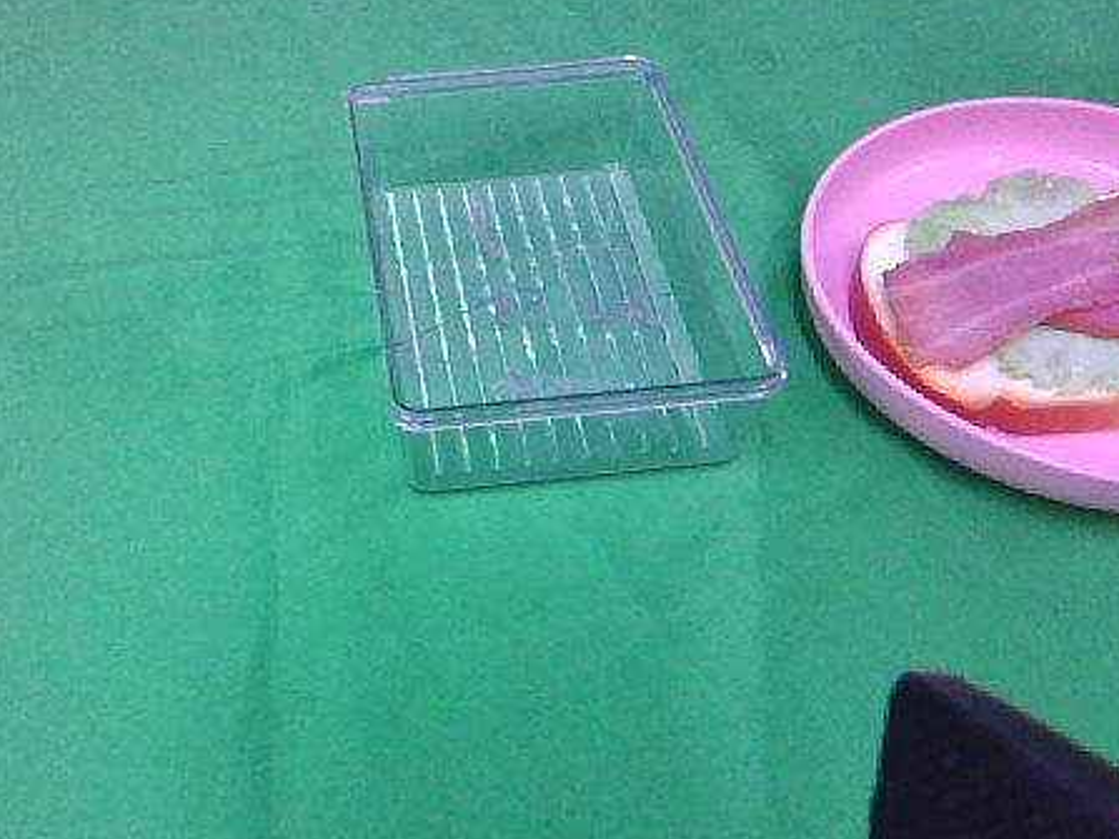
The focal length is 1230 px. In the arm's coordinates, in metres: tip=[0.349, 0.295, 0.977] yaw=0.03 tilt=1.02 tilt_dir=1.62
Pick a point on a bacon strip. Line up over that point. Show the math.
Bacon strip: at (965, 296)
Spot straight below the gripper: below the picture
Offset right in the picture ≈ 0.212 m
Offset up in the picture ≈ 0.274 m
Picture right, in the arm's axes = (cos(yaw), sin(yaw)) = (cos(0.03), sin(0.03)) = (1.000, 0.030)
Picture up, in the arm's axes = (-sin(yaw), cos(yaw)) = (-0.030, 1.000)
Move = offset right * picture right + offset up * picture up = 0.212 * (1.000, 0.030) + 0.274 * (-0.030, 1.000) = (0.204, 0.280) m
New position = tip + move = (0.349, 0.295) + (0.204, 0.280) = (0.553, 0.575) m
Distance to move = sqrt(0.204^2 + 0.280^2) = 0.346 m
Already lined up (within 0.02 m)? 0.346 >= 0.02, so no
